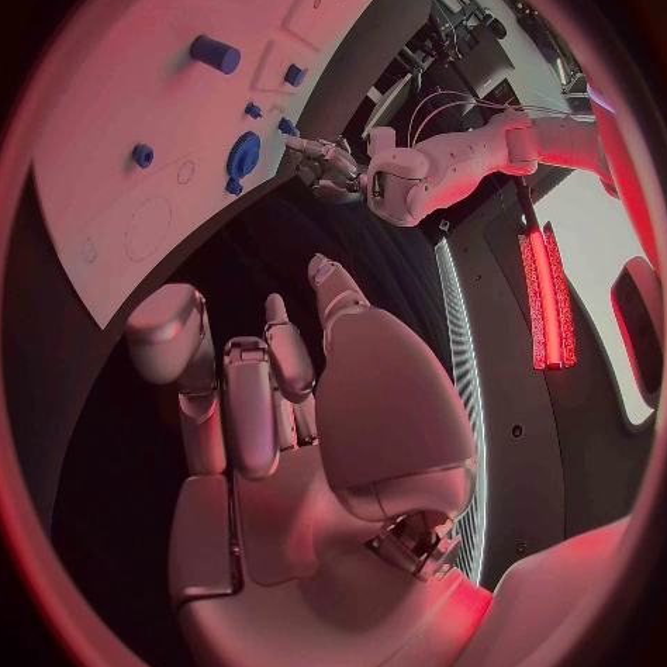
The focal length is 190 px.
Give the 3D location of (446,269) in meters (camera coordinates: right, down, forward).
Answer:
(1.436, -0.649, 2.099)

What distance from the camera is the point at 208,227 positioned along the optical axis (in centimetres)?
26.3

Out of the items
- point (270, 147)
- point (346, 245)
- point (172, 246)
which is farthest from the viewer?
point (346, 245)

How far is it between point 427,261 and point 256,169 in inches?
86.82

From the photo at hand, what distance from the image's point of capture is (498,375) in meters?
1.065

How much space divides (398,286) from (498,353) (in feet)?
3.022

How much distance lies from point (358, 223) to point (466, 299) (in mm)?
1323

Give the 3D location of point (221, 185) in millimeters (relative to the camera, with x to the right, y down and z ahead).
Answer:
(-160, -172, 211)

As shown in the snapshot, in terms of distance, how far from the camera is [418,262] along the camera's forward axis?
5.802 feet

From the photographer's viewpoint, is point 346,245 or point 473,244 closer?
point 346,245

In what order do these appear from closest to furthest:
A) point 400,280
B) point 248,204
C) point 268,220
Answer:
point 248,204 < point 268,220 < point 400,280

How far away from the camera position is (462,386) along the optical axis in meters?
1.274

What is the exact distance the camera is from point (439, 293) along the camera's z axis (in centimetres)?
190.3

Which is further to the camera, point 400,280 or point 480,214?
point 480,214

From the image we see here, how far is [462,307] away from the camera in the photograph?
1.652m

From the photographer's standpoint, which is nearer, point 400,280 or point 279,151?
point 279,151

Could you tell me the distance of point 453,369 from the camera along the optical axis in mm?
1411

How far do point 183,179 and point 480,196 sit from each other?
131.63 inches

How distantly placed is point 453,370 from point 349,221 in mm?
1261

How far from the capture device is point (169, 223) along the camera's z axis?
0.155 m

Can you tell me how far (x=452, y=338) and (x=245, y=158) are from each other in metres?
1.870

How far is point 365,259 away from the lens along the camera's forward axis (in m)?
1.056

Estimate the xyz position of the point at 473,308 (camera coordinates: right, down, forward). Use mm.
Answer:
(1346, -190, 1525)
